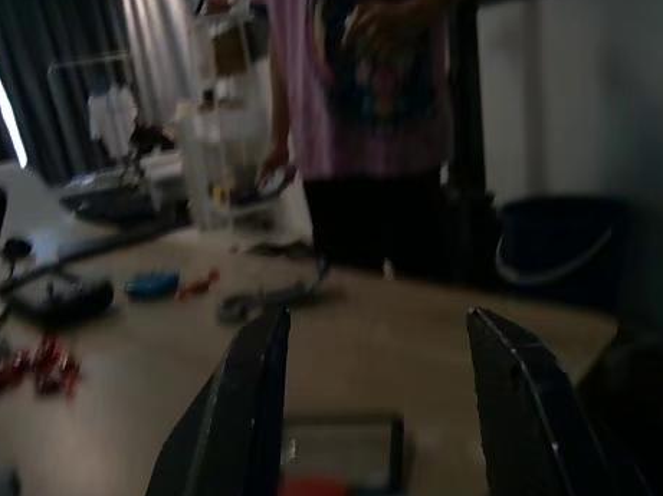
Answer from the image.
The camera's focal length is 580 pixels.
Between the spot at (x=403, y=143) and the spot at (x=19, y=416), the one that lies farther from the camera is the spot at (x=403, y=143).
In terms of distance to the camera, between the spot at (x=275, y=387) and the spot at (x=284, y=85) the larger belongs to the spot at (x=284, y=85).
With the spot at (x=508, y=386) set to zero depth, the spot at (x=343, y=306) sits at 52.5 centimetres.
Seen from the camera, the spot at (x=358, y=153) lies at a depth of 114.8 centimetres.
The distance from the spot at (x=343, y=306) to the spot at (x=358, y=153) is 59.3 centimetres.
